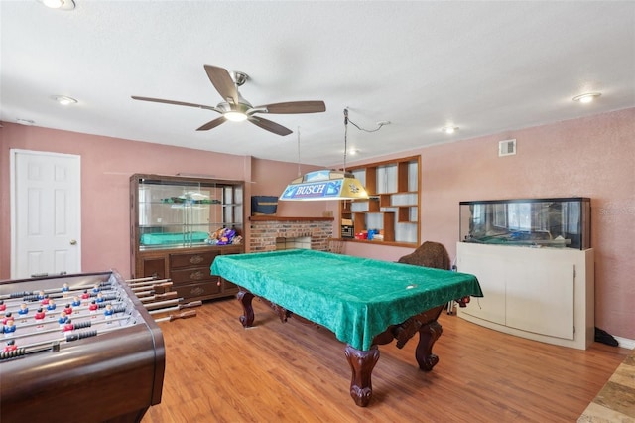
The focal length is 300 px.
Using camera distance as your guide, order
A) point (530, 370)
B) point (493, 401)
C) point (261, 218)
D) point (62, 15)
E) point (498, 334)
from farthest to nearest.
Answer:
point (261, 218), point (498, 334), point (530, 370), point (493, 401), point (62, 15)

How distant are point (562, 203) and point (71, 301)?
14.2 ft

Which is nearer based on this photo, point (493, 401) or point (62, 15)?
point (62, 15)

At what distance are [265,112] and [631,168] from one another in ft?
11.2

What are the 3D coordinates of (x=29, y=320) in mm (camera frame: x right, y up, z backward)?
(-1517, -572, -1578)

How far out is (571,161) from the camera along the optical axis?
318cm

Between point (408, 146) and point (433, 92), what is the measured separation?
2.04m

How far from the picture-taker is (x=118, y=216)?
4086 millimetres

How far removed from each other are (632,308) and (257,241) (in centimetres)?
469

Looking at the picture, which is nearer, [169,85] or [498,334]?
[169,85]

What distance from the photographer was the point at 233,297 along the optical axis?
15.5 ft

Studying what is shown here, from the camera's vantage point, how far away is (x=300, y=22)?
5.27 feet

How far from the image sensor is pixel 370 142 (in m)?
4.27

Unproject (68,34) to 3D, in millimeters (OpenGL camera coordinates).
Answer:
(-1420, 1012, -1713)

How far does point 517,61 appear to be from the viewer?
1977 mm

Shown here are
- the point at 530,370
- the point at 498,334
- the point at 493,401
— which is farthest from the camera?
the point at 498,334

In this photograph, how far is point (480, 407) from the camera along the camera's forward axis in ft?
6.63

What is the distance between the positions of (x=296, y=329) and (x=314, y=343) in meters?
0.42

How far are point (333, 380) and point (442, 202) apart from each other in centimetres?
296

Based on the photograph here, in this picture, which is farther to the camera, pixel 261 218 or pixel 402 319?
pixel 261 218

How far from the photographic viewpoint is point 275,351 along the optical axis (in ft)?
9.43

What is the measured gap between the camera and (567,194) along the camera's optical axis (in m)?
3.21

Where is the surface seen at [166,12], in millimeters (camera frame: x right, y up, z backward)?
(-775, 1018, -1535)
